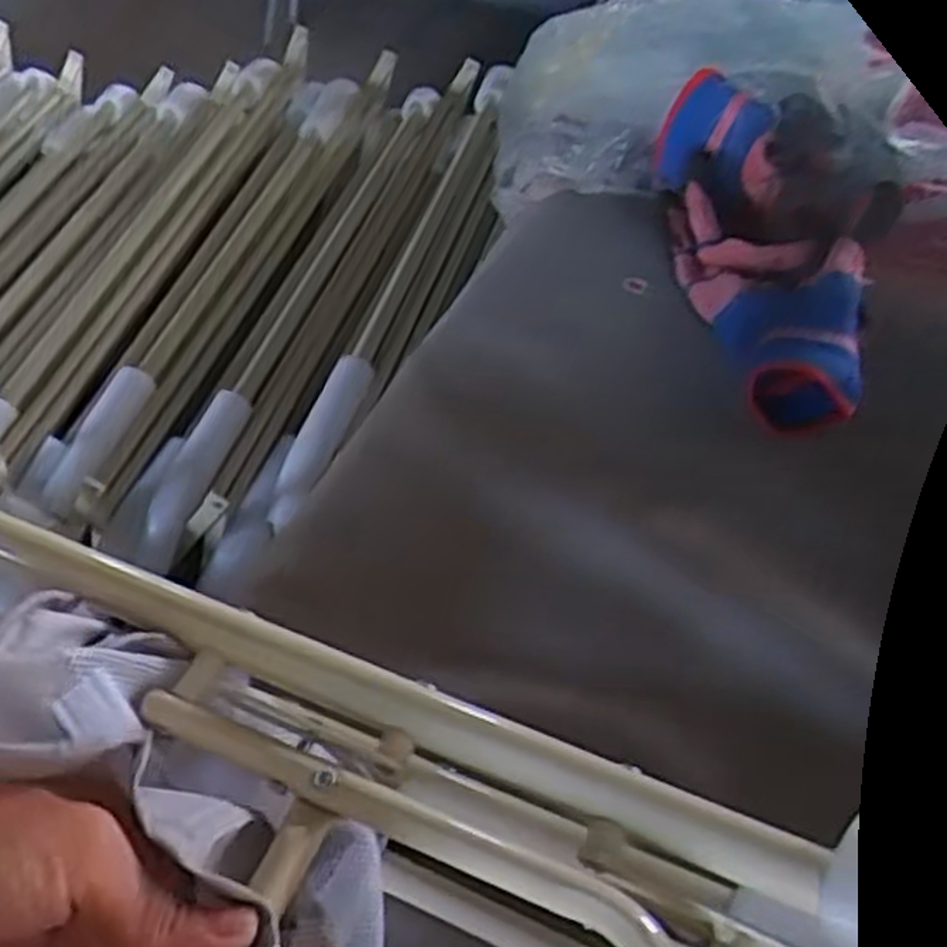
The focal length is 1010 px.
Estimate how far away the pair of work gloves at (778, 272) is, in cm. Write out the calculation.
Edge pixels: (796, 92), (796, 431)
Actual span ~ 18.2 cm
Span in the image = 431 - 92 = 339 px
Depth = focal length * actual span / span in the image = 1010 * 18.2 / 339 = 54.2 cm
